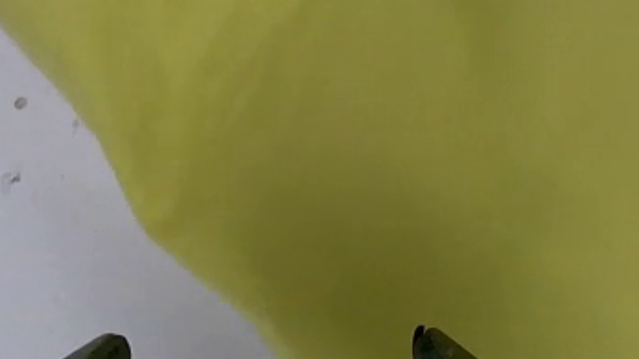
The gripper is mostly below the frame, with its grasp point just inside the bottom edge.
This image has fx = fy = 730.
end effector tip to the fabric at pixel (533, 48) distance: 10 centimetres
